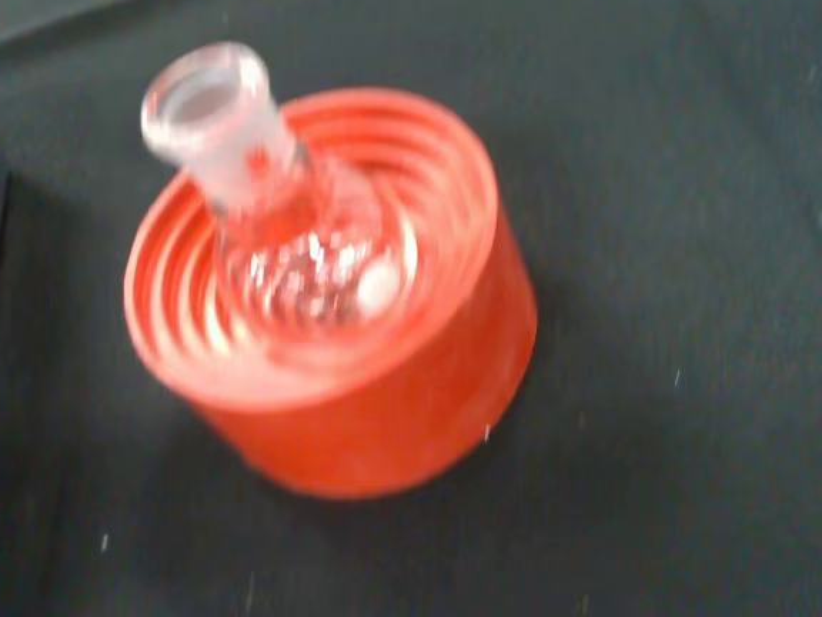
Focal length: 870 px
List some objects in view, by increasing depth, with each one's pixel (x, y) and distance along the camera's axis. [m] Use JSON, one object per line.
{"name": "red flask stand", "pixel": [390, 410], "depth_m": 0.186}
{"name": "clear glass flask", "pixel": [306, 244], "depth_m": 0.197}

